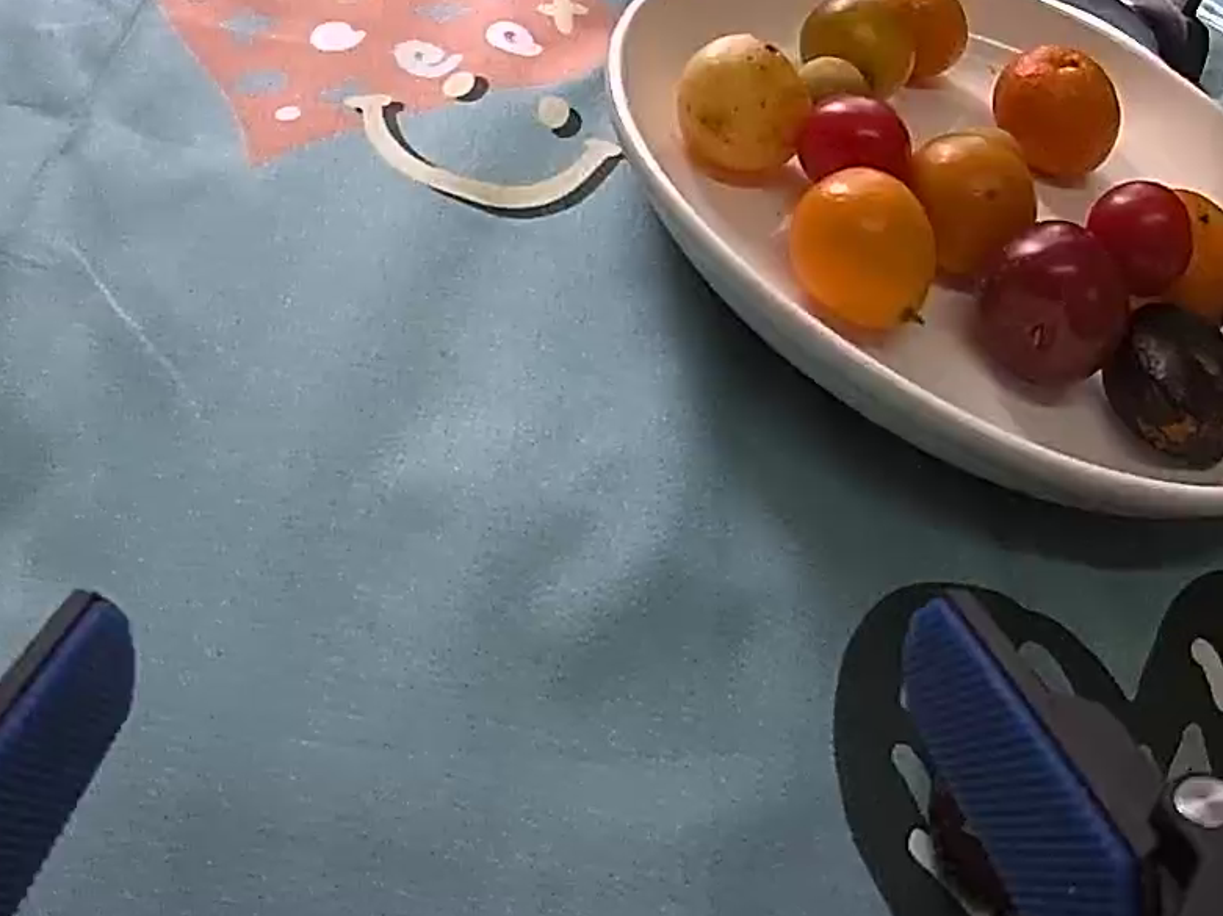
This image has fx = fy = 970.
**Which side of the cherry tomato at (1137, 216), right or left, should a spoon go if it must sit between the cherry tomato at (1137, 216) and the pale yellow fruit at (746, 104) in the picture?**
left

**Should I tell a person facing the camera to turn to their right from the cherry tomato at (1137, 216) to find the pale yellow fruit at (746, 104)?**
yes

